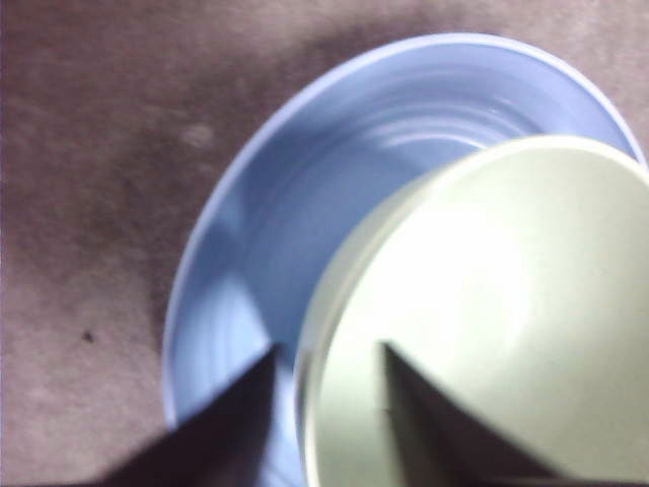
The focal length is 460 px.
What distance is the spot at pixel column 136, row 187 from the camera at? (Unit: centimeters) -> 13.9 cm.
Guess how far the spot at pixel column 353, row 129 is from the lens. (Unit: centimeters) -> 15.1 cm.
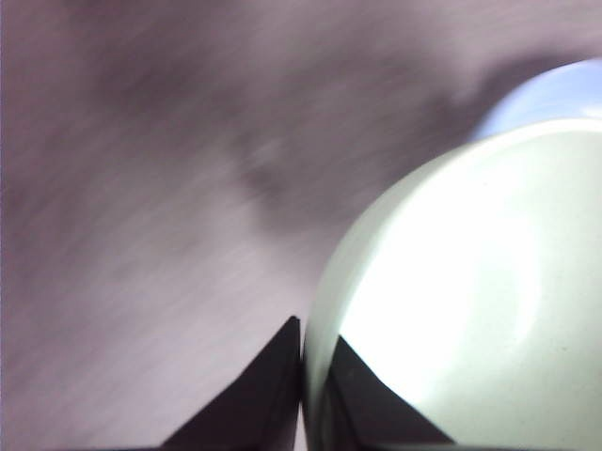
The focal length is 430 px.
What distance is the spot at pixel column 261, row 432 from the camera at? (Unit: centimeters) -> 7.0 cm.
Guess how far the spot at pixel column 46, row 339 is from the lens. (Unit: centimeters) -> 20.1 cm.
